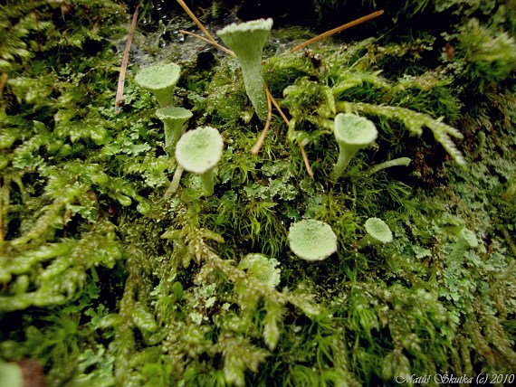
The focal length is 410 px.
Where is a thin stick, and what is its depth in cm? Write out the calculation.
Position in the image: (125, 64)
Edge pixels: (116, 113), (138, 4)
Size in the image = √((138 - 116)² + (113 - 4)²) = 111 px
True size ≈ 1.7 cm
Depth = focal length × true size / size in the image = 410 × 1.7 / 111 = 6.3 cm
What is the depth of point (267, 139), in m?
0.061
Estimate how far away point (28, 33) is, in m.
0.062
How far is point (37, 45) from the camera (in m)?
0.062
